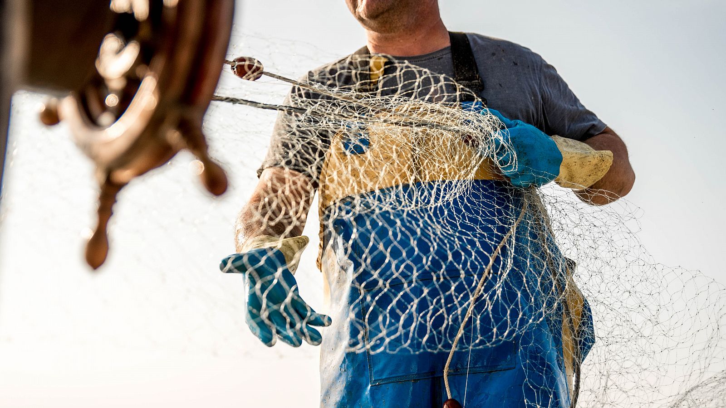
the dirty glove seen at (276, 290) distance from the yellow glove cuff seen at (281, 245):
0.09 m
